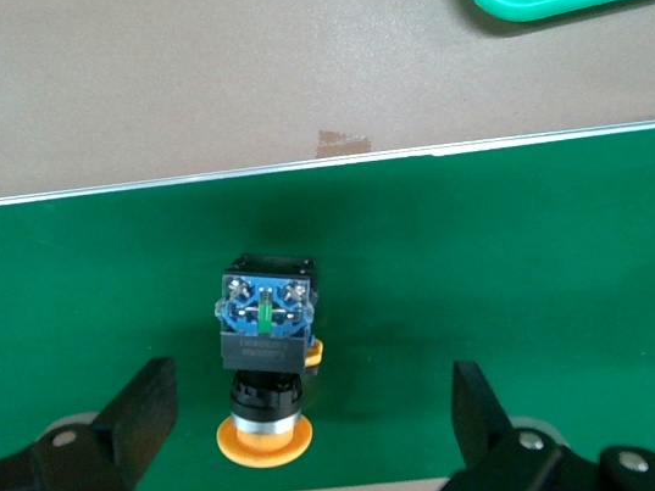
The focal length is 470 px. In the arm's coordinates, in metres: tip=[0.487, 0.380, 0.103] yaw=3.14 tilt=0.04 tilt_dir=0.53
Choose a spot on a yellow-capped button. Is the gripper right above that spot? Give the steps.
Yellow-capped button: pixel (267, 328)
Going straight down, the gripper lands at: (322, 348)
Gap right in the picture ≈ -0.016 m
Gap up in the picture ≈ 0.018 m
Picture right, in the arm's axes = (cos(yaw), sin(yaw)) = (cos(3.14), sin(3.14)) = (-1.000, 0.002)
Picture up, in the arm's axes = (-sin(yaw), cos(yaw)) = (-0.002, -1.000)
Move = gap right · picture right + gap up · picture up = -0.016 · (-1.000, 0.002) + 0.018 · (-0.002, -1.000) = (0.016, -0.018) m
Target = tip + move = (0.487, 0.380) + (0.016, -0.018) = (0.503, 0.362) m
Distance to move = √(0.016² + (-0.018)²) = 0.024 m
Lined up (within 0.02 m)? 0.024 ≥ 0.02, so no
